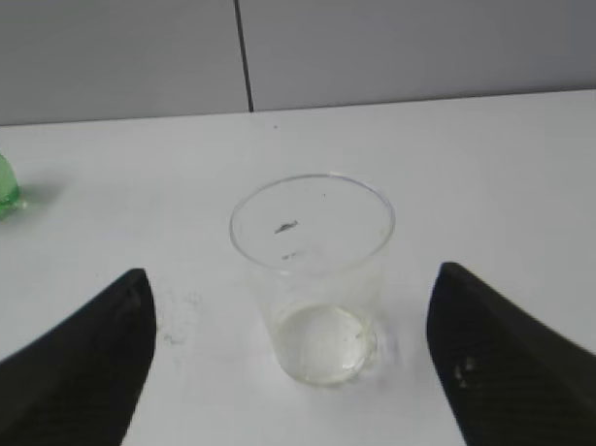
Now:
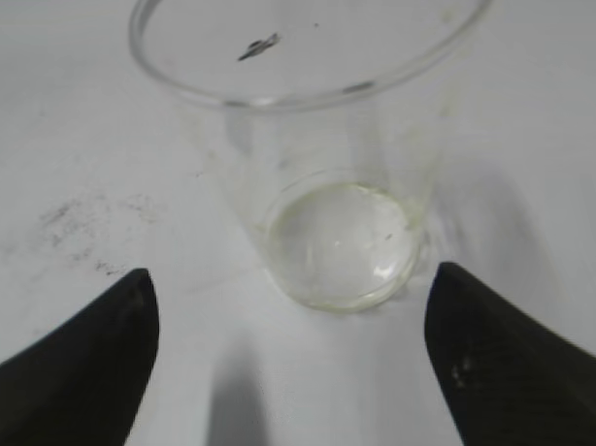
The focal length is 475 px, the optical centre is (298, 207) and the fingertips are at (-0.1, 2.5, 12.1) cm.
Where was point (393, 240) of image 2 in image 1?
[354, 344]
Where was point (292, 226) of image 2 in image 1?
[294, 327]
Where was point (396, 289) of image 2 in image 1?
[351, 375]
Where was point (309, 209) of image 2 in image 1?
[305, 318]
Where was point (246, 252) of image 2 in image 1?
[262, 340]
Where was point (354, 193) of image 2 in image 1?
[333, 311]
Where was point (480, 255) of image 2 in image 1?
[407, 363]
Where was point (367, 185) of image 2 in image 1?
[341, 307]
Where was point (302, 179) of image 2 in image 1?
[303, 300]
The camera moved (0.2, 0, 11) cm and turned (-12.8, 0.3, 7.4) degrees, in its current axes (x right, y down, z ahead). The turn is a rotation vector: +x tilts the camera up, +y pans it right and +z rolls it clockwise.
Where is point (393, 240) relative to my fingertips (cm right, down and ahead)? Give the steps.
Same point in image 1: (354, 344)
Lens distortion: small
With the camera's turn undone = (354, 344) rotated by (12.8, -0.3, -7.4) degrees = (359, 227)
Shift in x = 359 − 393 = -34 px
Pixels from centre = 359 − 298 = 61 px
Depth = (focal length × move right − pixels from centre × move ahead) ÷ shift = (475 × 0.2 − 61 × 11) ÷ (-34) = (95 − 671) ÷ (-34) = -576 ÷ (-34) = 16.9 cm
Right of the camera = (x − centre x) × depth ÷ focal length = (393 − 298) × 16.9 ÷ 475 = 3.4 cm
Down from the camera = (y − centre y) × depth ÷ focal length = (240 − 207) × 16.9 ÷ 475 = 1.2 cm
Offset = (right, down, depth) − fingertips = (3.4, 1.2, 16.9) − (-0.1, 2.5, 12.1) = (3.5, -1.3, 4.8) cm
Between the fingers? no
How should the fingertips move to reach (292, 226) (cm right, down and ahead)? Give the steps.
Same point in image 1: (294, 327)
Lens distortion: small
With the camera's turn undone = (294, 327) rotated by (12.8, -0.3, -7.4) degrees = (300, 218)
Shift in x = 300 − 292 = 8 px, too small to triangulate
Depth by eye ≈ 17.8 cm
Right of the camera = (x − centre x) × depth ÷ focal length = (292 − 298) × 17.8 ÷ 475 = -0.2 cm
Down from the camera = (y − centre y) × depth ÷ focal length = (226 − 207) × 17.8 ÷ 475 = 0.7 cm
Offset = (right, down, depth) − fingertips = (-0.2, 0.7, 17.8) − (-0.1, 2.5, 12.1) = (-0.1, -1.8, 5.7) cm
Between the fingers? no
